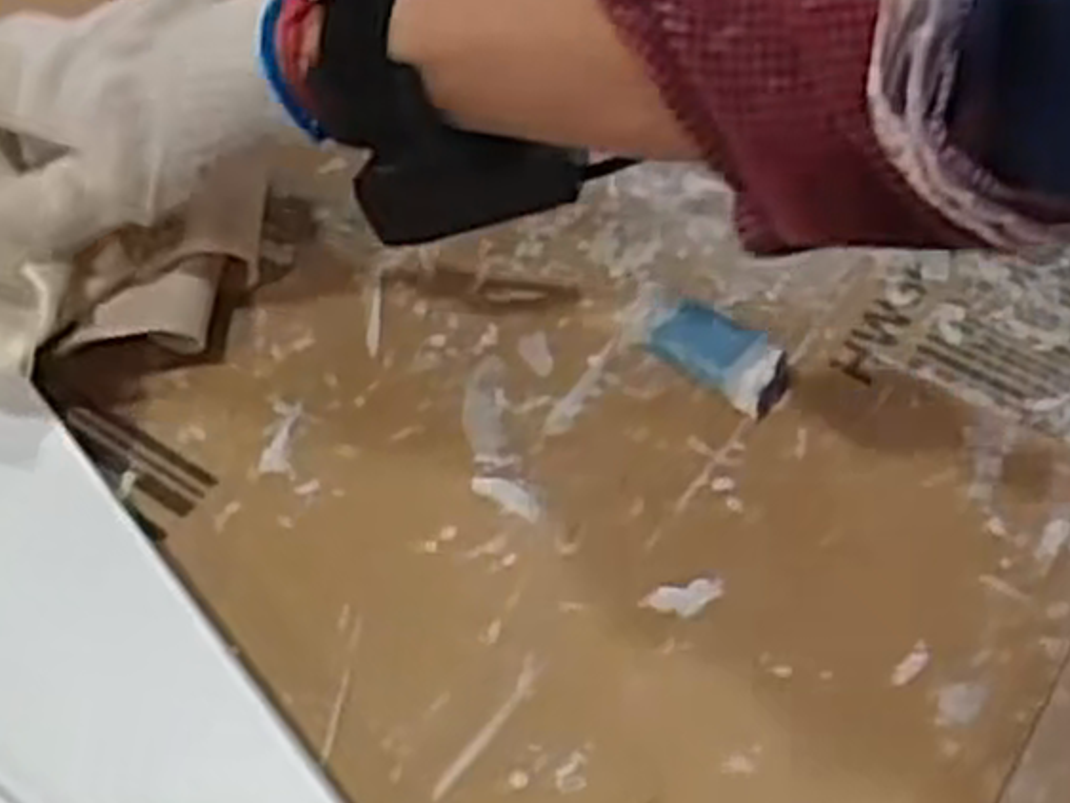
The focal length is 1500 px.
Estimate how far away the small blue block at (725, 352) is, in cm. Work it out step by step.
Opposite edges: (654, 312), (782, 395)
Real span: about 5.0 cm
Span in the image = sqrt((782 - 654)^2 + (395 - 312)^2) = 153 px
Distance from the camera = focal length * real span / span in the image = 1500 * 5.0 / 153 = 49.0 cm
